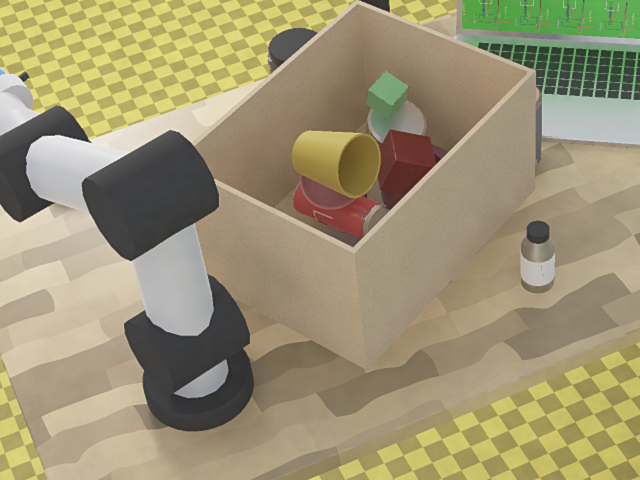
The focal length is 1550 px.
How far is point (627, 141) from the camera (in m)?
2.25
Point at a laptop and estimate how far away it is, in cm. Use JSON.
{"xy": [569, 61], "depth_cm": 238.6}
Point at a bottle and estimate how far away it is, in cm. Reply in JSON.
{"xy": [537, 258], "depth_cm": 202.9}
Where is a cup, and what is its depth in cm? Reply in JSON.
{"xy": [338, 160], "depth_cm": 197.3}
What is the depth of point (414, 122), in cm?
220.3
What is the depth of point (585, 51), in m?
2.40
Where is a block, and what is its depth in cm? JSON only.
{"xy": [387, 95], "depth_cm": 216.8}
